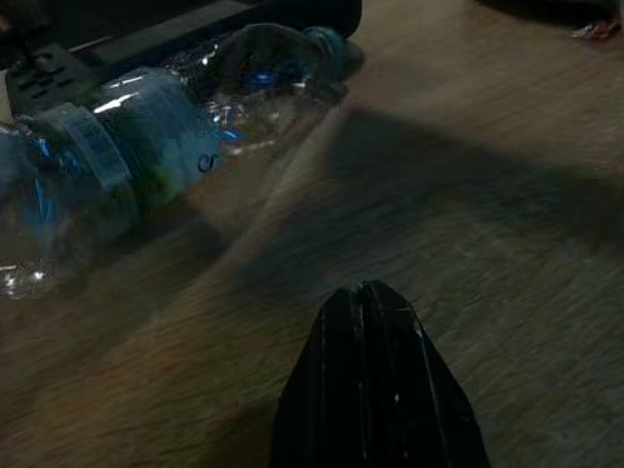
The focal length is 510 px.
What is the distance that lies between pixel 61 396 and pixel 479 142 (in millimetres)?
191

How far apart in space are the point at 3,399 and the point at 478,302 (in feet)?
0.506

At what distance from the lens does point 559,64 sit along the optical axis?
0.888 feet

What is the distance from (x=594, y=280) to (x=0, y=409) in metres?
0.196

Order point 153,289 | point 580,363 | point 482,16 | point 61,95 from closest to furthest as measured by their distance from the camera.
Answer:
point 580,363 < point 153,289 < point 61,95 < point 482,16

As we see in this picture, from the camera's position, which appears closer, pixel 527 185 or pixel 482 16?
pixel 527 185

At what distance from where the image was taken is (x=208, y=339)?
16.9 centimetres

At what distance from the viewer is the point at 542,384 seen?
145 millimetres

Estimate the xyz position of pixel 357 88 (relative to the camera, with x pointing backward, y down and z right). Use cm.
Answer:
(-27.5, -7.8, 2.4)

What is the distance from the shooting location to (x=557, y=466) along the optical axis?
13.0 centimetres

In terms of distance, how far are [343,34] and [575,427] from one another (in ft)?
0.806

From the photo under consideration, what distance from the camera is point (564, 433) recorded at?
13.5 centimetres

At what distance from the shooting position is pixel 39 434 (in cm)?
15.1

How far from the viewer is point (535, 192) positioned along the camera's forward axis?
203 millimetres

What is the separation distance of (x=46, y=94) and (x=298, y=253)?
144mm

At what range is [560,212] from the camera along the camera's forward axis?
19.5 centimetres

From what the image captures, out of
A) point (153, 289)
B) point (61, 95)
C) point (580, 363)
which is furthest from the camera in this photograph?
point (61, 95)

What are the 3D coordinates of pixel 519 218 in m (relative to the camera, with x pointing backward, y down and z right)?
(-0.194, -0.006, 0.080)

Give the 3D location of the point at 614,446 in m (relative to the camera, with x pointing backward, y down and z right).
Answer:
(-0.132, 0.056, 0.080)

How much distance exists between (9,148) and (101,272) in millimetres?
53

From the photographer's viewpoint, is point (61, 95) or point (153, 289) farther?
point (61, 95)

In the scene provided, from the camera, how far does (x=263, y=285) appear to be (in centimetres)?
18.3

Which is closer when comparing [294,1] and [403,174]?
[403,174]
